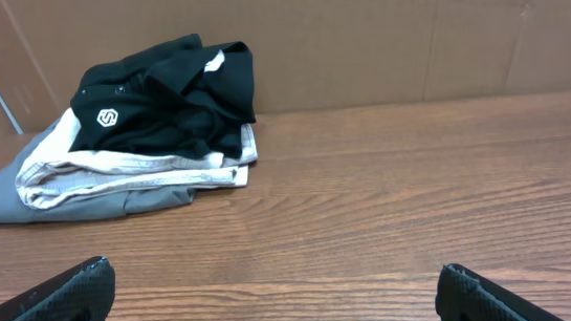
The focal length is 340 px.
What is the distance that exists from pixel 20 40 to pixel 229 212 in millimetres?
488

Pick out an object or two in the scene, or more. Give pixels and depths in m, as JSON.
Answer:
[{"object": "brown cardboard wall", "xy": [360, 29], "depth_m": 0.549}]

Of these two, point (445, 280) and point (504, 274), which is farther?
point (504, 274)

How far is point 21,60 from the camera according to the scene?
56.9 centimetres

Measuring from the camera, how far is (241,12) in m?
0.530

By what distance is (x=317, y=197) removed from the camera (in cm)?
40.1

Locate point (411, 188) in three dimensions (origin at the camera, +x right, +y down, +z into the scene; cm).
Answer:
(14.7, 3.2, 40.2)

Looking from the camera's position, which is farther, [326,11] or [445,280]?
[326,11]

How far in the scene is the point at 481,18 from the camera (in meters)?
0.545

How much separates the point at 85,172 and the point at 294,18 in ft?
1.232

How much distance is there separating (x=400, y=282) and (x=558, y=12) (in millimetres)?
542

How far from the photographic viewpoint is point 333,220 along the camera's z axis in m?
0.365

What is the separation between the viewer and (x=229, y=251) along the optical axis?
0.338 m

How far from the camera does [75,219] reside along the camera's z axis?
1.272 ft

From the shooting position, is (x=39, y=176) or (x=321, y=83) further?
(x=321, y=83)

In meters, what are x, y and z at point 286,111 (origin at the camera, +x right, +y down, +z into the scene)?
(0.002, -0.089, 0.623)

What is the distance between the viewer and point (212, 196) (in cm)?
41.8

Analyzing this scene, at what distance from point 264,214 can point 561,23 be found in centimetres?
57.5
